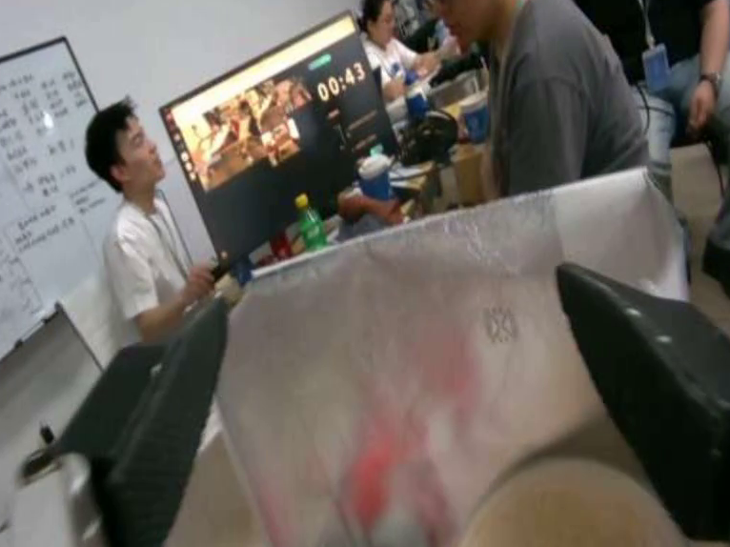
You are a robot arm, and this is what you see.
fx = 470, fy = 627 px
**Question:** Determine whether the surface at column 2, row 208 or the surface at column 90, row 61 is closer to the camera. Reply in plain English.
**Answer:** Of the two, the surface at column 2, row 208 and the surface at column 90, row 61, the one nearest the camera is the surface at column 2, row 208.

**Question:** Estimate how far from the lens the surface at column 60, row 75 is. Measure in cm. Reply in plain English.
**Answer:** From where the picture was taken, the surface at column 60, row 75 is about 225 centimeters away.

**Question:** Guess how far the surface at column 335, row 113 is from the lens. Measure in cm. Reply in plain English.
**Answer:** From the viewpoint of this photo, the surface at column 335, row 113 is 134 centimeters away.

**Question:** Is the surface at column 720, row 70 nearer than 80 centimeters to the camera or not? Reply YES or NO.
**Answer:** NO

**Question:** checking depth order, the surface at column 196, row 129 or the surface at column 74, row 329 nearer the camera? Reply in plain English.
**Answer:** Of the surface at column 74, row 329 and the surface at column 196, row 129, the one nearer the lens is the surface at column 196, row 129.

